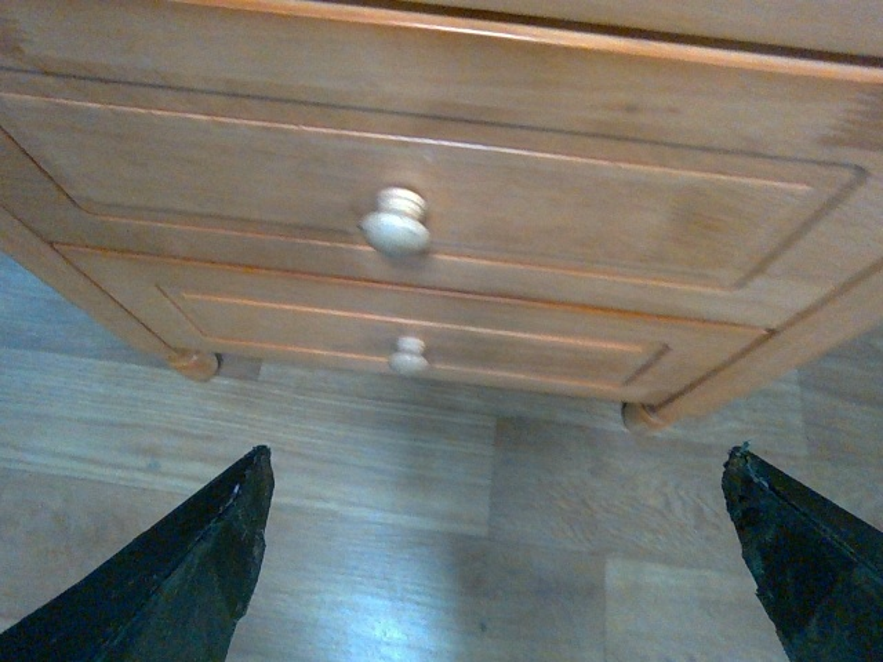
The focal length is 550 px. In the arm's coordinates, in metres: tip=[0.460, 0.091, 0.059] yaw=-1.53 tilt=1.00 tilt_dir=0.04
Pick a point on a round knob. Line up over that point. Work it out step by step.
Round knob: pixel (393, 231)
Going straight down, the gripper lands at: (447, 584)
Error right in the picture ~ -0.025 m
Error up in the picture ~ 0.098 m
Picture right, in the arm's axes = (cos(yaw), sin(yaw)) = (cos(-1.53), sin(-1.53)) = (0.041, -0.999)
Picture up, in the arm's axes = (-sin(yaw), cos(yaw)) = (0.999, 0.041)
Move = error right * picture right + error up * picture up = -0.025 * (0.041, -0.999) + 0.098 * (0.999, 0.041) = (0.097, 0.029) m
Goal = tip + move = (0.460, 0.091) + (0.097, 0.029) = (0.557, 0.120) m
Distance to move = sqrt(0.097**2 + 0.029**2) = 0.101 m
Lined up before the move (within 0.02 m)? 0.101 >= 0.02, so no
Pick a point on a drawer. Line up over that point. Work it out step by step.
Drawer: pixel (200, 306)
Going straight down, the gripper lands at: (447, 584)
Error right in the picture ~ -0.153 m
Error up in the picture ~ 0.141 m
Picture right, in the arm's axes = (cos(yaw), sin(yaw)) = (cos(-1.53), sin(-1.53)) = (0.041, -0.999)
Picture up, in the arm's axes = (-sin(yaw), cos(yaw)) = (0.999, 0.041)
Move = error right * picture right + error up * picture up = -0.153 * (0.041, -0.999) + 0.141 * (0.999, 0.041) = (0.135, 0.159) m
Goal = tip + move = (0.460, 0.091) + (0.135, 0.159) = (0.595, 0.250) m
Distance to move = sqrt(0.135**2 + 0.159**2) = 0.209 m
Lined up before the move (within 0.02 m)? 0.209 >= 0.02, so no
